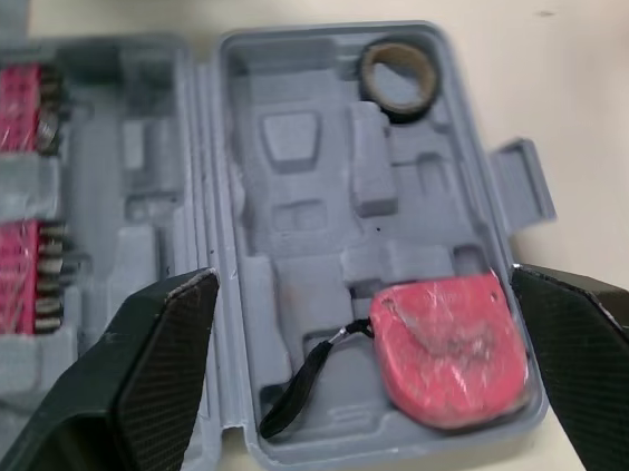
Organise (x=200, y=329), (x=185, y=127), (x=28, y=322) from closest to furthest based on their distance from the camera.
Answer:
(x=200, y=329) < (x=28, y=322) < (x=185, y=127)

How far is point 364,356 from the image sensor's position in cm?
18.4

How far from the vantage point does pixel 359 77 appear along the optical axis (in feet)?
0.744

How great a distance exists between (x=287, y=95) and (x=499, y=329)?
0.150 m

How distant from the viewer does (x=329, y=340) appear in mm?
184

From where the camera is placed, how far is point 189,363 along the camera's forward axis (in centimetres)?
8.0

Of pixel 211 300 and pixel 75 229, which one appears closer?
pixel 211 300

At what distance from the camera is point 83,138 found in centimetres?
21.0

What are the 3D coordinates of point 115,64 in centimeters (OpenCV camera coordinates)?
(-9.7, -8.3, 21.6)

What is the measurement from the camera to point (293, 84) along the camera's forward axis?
8.93 inches

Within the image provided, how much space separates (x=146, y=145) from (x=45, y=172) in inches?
1.72

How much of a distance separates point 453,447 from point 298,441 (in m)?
0.059

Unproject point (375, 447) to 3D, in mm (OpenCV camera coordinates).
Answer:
(23, 81, 163)

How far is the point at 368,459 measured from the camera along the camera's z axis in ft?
0.517

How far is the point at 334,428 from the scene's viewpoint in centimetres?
17.1

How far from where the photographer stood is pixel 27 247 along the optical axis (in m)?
0.179

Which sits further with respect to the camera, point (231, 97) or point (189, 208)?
point (231, 97)

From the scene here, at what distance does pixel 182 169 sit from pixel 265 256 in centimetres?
5.5

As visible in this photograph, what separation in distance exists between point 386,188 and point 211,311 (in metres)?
0.126

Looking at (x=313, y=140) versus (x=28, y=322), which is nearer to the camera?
(x=28, y=322)

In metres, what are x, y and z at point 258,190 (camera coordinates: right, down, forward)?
(-0.026, -0.021, 0.205)

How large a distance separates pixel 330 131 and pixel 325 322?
9.5cm

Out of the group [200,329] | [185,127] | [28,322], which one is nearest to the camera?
[200,329]
